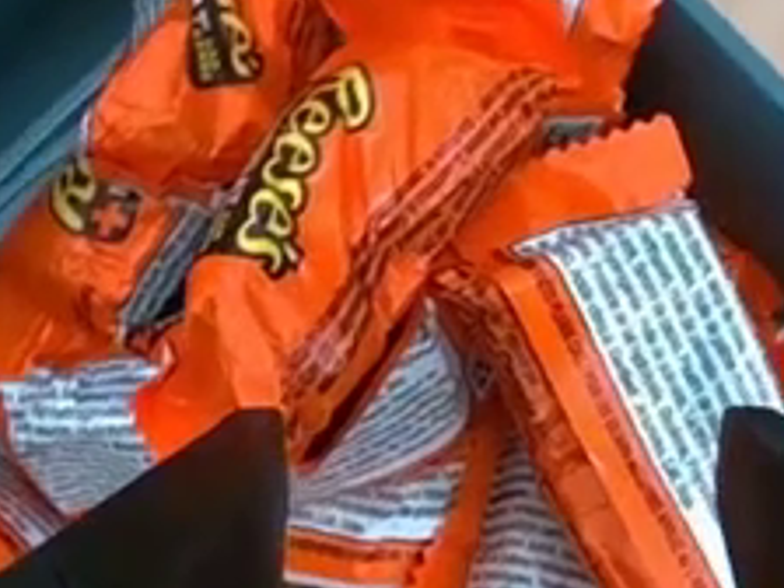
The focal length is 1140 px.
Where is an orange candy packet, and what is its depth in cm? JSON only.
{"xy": [586, 285], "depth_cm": 13.6}
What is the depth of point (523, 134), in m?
0.14
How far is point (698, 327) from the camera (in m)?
0.14
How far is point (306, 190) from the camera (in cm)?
13.2
